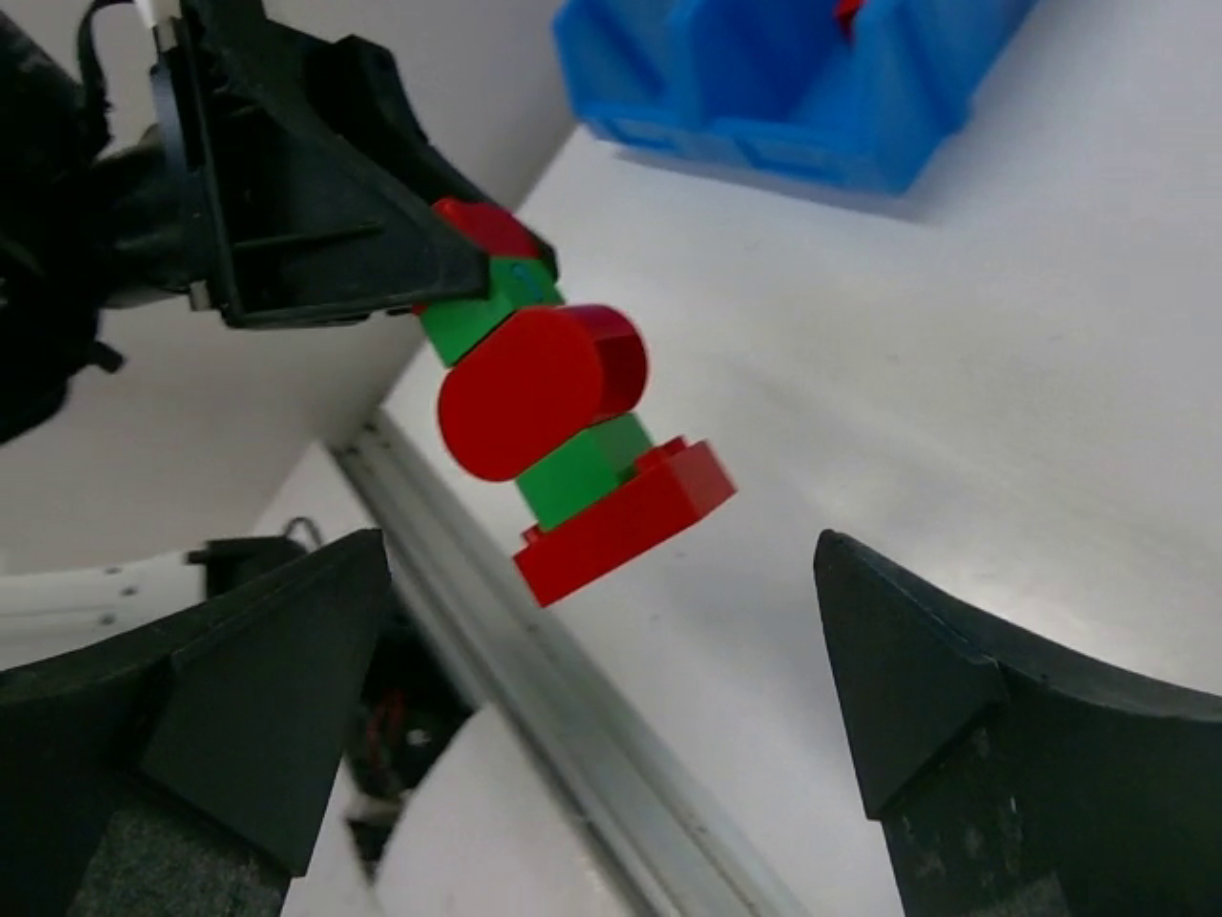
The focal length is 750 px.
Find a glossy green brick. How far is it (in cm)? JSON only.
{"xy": [592, 463], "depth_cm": 21.0}
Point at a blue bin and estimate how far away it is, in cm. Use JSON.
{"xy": [753, 85], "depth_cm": 49.9}
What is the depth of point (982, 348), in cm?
37.5
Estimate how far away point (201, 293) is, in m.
0.232
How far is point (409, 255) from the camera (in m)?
0.217
